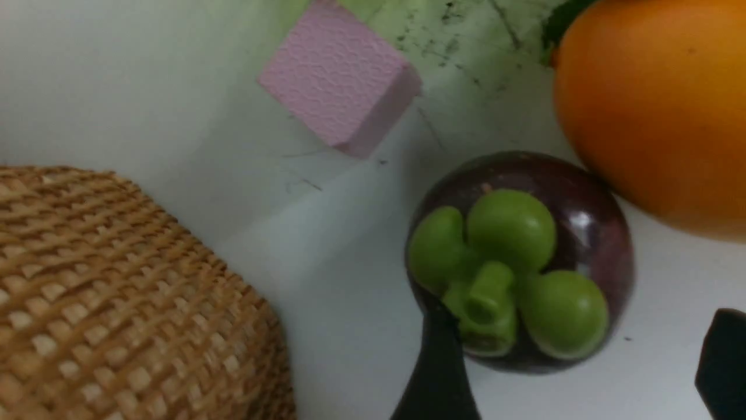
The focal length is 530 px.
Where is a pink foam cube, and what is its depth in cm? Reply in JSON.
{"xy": [338, 74], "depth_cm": 14.4}
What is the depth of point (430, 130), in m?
0.17
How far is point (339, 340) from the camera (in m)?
0.18
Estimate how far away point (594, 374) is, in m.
0.16
